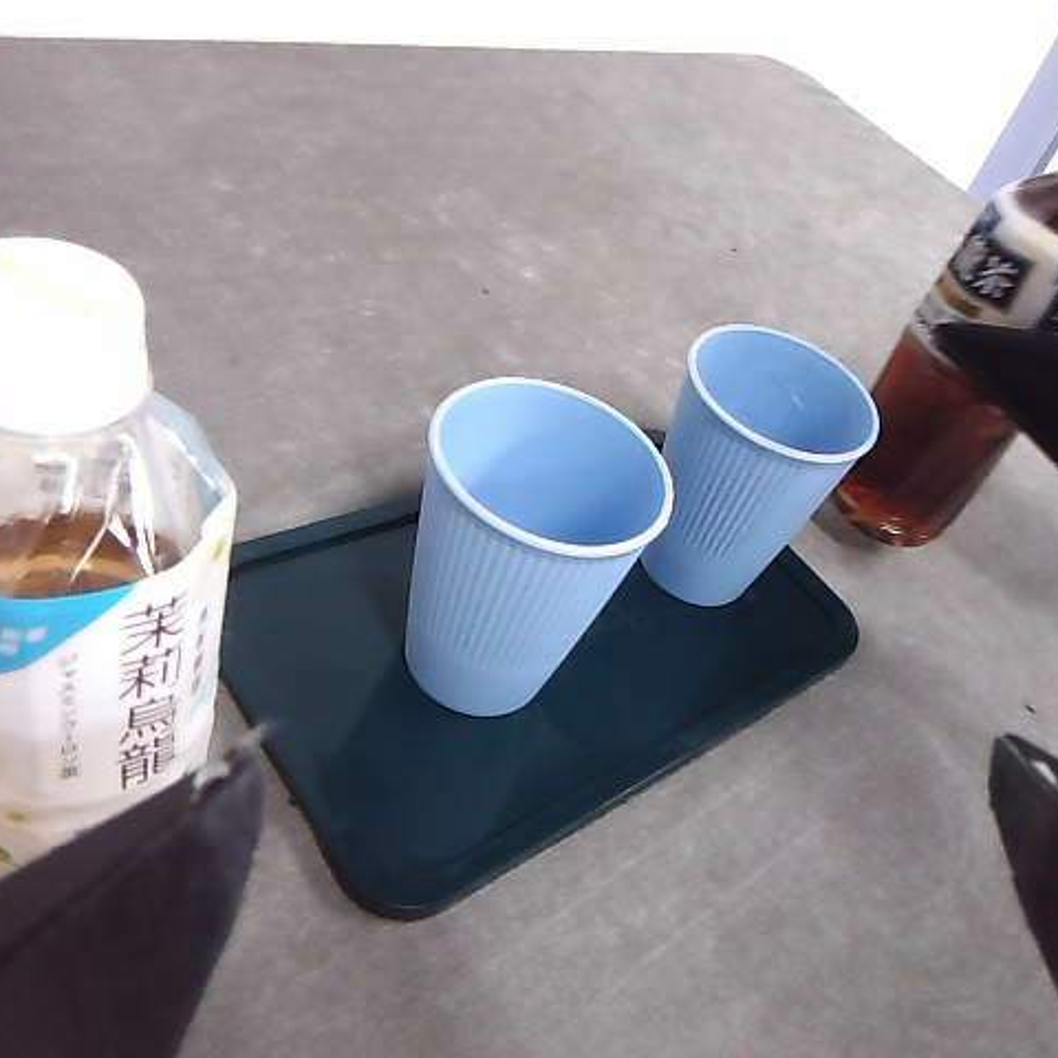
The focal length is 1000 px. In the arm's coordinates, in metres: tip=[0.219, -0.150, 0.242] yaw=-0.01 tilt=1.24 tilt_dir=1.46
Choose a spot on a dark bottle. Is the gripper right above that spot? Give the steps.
Dark bottle: pixel (926, 430)
Where the gripper would land: below the picture
Error right in the picture ≈ 0.179 m
Error up in the picture ≈ 0.316 m
Picture right, in the arm's axes = (cos(yaw), sin(yaw)) = (cos(-0.01), sin(-0.01)) = (1.000, -0.010)
Picture up, in the arm's axes = (-sin(yaw), cos(yaw)) = (0.010, 1.000)
Move = error right × picture right + error up × picture up = 0.179 × (1.000, -0.010) + 0.316 × (0.010, 1.000) = (0.182, 0.314) m
New position = tip + move = (0.219, -0.150) + (0.182, 0.314) = (0.401, 0.164) m
Distance to move = √(0.182² + 0.314²) = 0.363 m
Lined up (within 0.02 m)? 0.363 ≥ 0.02, so no
